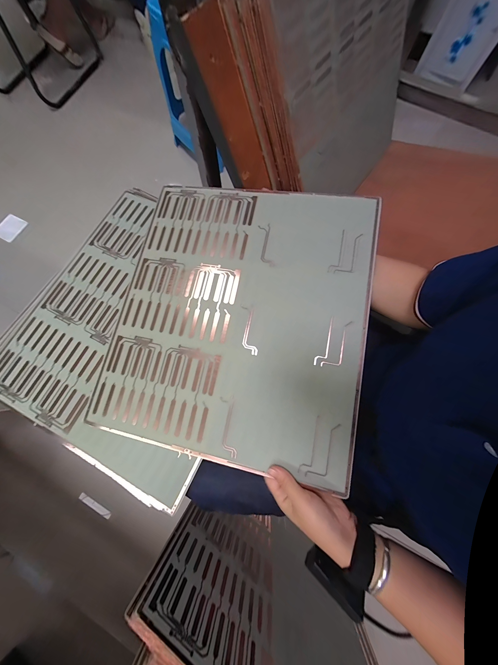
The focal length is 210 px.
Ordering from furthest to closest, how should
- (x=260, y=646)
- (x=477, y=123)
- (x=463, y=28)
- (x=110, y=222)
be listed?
1. (x=463, y=28)
2. (x=477, y=123)
3. (x=110, y=222)
4. (x=260, y=646)

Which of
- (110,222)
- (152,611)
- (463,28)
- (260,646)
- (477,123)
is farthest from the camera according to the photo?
(463,28)

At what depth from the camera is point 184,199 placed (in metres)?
0.435

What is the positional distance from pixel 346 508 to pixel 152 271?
0.492m

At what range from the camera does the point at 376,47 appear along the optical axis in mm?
487

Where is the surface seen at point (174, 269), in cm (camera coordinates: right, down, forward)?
(-14.3, -12.1, 40.4)

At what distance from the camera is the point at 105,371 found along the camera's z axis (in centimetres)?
37.8

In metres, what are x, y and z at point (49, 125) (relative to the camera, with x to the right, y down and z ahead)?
(-1.151, -1.193, 1.214)

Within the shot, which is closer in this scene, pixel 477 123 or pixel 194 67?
pixel 194 67

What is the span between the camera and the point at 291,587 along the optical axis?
43.6 cm

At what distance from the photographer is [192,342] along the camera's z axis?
1.201ft

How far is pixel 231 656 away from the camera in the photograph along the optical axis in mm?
291

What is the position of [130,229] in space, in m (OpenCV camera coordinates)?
(-0.258, -0.224, 0.457)

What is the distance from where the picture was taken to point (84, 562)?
0.643 meters

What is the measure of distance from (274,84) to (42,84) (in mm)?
2249

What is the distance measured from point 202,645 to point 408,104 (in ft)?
4.371

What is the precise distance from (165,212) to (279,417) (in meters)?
0.450

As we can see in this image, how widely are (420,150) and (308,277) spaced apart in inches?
29.07

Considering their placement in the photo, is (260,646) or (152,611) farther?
(260,646)

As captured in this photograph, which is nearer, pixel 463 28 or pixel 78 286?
pixel 78 286

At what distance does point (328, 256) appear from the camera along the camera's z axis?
0.365m

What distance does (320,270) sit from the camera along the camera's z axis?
1.212 feet

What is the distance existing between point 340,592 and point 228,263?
18.97 inches
